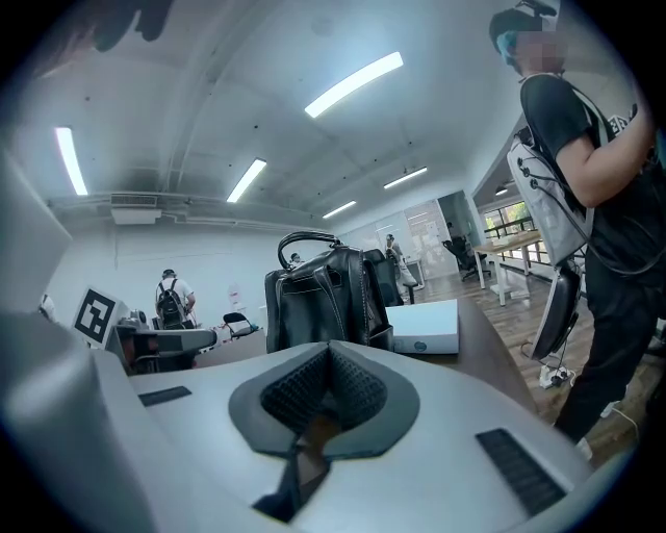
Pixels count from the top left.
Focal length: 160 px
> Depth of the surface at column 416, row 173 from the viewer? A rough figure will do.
About 3.5m.
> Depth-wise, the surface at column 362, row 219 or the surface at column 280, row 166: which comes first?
The surface at column 280, row 166.
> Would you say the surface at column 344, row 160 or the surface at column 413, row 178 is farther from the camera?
The surface at column 413, row 178.
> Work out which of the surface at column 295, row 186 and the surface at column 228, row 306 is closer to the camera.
The surface at column 228, row 306.
